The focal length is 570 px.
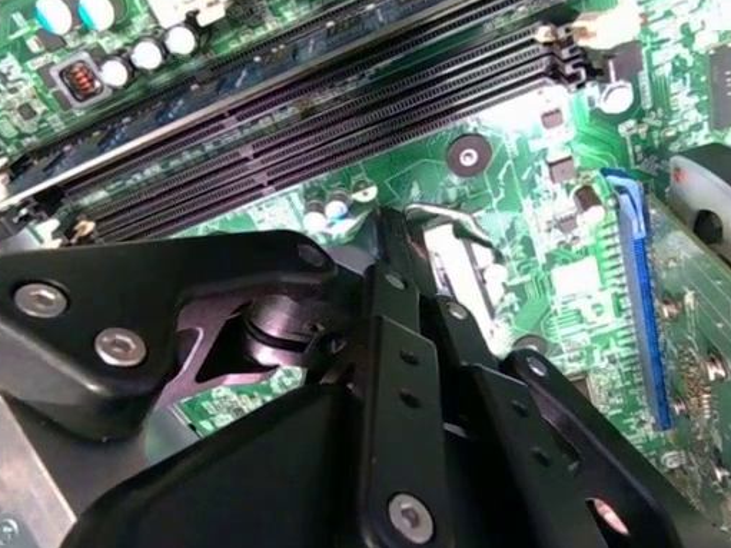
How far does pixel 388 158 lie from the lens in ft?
0.505

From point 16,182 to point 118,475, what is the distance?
92mm

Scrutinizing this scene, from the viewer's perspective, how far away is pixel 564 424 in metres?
0.110

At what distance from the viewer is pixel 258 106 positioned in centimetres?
13.9

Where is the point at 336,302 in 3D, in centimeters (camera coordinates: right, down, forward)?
(-0.6, 0.6, 11.8)

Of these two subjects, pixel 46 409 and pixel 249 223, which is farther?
pixel 249 223

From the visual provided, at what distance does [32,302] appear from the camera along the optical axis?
7.2 centimetres

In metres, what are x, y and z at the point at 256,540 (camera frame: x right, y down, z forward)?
(-0.012, 0.029, 0.061)

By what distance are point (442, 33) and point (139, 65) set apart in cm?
6.9

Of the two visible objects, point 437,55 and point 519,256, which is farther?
point 519,256

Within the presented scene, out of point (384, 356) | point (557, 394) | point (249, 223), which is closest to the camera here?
point (384, 356)

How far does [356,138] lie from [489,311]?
7.2 centimetres

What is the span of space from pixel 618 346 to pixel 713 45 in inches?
3.85

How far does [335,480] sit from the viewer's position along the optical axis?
73mm

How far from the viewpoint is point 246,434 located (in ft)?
0.241

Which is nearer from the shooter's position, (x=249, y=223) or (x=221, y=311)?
(x=221, y=311)

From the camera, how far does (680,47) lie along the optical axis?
14.0cm

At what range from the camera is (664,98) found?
14.7cm

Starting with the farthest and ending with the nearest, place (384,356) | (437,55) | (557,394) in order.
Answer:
(437,55)
(557,394)
(384,356)

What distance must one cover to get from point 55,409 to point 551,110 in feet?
0.430

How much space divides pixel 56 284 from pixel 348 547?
5.2 cm

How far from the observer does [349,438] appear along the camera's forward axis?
0.079 m

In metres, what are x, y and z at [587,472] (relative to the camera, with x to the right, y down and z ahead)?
(0.041, 0.037, 0.104)
